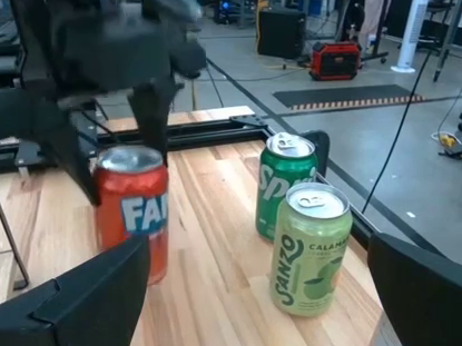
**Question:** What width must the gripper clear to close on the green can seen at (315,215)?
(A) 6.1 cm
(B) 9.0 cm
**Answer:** (A)

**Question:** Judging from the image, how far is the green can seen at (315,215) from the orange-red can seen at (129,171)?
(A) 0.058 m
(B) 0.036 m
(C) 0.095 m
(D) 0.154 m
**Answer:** (D)

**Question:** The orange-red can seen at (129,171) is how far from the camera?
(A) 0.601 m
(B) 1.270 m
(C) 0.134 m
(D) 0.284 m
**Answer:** (D)

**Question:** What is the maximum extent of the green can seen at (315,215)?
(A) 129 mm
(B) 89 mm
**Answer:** (A)

